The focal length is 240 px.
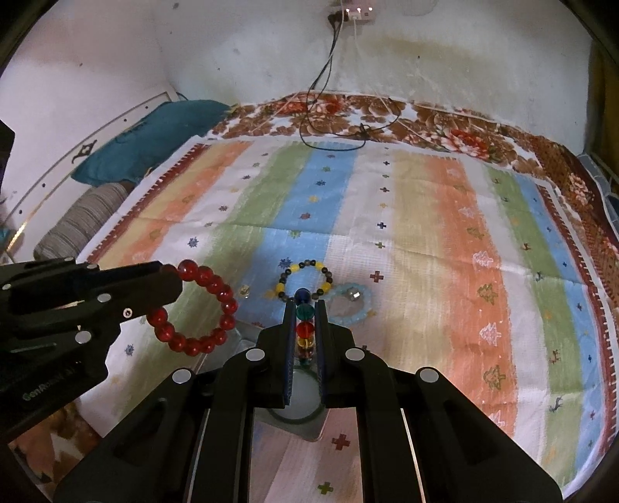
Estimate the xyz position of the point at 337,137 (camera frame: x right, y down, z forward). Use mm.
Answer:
(90, -363, 686)

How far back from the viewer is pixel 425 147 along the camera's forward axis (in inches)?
24.40

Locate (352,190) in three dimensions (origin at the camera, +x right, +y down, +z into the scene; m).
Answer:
(0.092, -0.131, 0.490)

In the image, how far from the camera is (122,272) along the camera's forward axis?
0.100 meters

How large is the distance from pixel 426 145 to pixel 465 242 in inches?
16.33

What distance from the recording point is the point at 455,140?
61.5 centimetres

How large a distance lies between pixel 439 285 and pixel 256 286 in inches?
10.90

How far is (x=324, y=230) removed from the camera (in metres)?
0.415

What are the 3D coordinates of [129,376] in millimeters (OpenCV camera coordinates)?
(-268, 184, 243)

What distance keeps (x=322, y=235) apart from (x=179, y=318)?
0.271 meters

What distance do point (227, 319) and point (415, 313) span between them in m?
0.245

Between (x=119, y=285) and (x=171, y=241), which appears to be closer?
(x=119, y=285)

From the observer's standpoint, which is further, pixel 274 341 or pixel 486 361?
pixel 486 361

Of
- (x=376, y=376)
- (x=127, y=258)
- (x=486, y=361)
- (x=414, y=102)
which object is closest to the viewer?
(x=376, y=376)

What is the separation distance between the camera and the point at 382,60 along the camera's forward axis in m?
0.650

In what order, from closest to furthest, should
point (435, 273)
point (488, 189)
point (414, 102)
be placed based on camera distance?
point (435, 273) → point (488, 189) → point (414, 102)

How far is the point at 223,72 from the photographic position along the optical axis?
2.716 feet

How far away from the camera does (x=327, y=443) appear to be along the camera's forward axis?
7.68 inches

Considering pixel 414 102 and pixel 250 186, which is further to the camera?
pixel 414 102

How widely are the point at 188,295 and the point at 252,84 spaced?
98.0cm

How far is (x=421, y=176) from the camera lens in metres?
0.510

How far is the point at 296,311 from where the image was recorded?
0.387 ft

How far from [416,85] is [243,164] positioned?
72.2 cm
